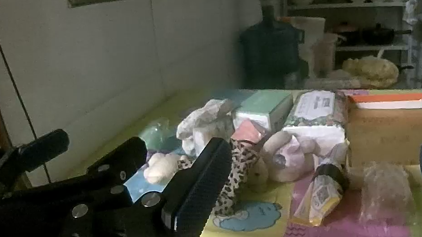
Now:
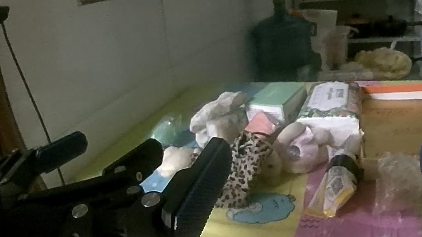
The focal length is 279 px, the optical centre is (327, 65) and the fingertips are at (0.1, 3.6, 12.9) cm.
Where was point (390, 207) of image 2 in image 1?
[375, 216]
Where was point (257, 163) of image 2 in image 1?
[243, 171]
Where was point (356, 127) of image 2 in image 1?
[342, 136]
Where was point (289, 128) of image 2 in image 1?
[275, 137]
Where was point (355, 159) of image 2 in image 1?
[340, 168]
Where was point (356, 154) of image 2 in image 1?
[341, 163]
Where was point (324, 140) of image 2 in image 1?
[310, 149]
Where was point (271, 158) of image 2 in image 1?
[258, 166]
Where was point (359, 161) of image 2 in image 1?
[345, 170]
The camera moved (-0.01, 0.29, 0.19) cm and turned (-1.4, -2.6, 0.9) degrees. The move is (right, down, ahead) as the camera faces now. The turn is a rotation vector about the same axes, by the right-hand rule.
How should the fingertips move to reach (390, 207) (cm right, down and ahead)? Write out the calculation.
In image 1: (375, 216)
Lens distortion: too large to triangulate
Depth ≈ 23.2 cm
Right of the camera ≈ 5.8 cm
Down from the camera ≈ 13.3 cm
Offset = (right, down, depth) − fingertips = (5.8, 13.3, 23.2) − (0.1, 3.6, 12.9) = (5.7, 9.7, 10.3) cm
Between the fingers? no
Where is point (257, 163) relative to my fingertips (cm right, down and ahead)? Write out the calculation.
In image 1: (243, 171)
Lens distortion: too large to triangulate
Depth ≈ 27.9 cm
Right of the camera ≈ -7.6 cm
Down from the camera ≈ 10.5 cm
Offset = (right, down, depth) − fingertips = (-7.6, 10.5, 27.9) − (0.1, 3.6, 12.9) = (-7.7, 6.9, 15.0) cm
Between the fingers? no
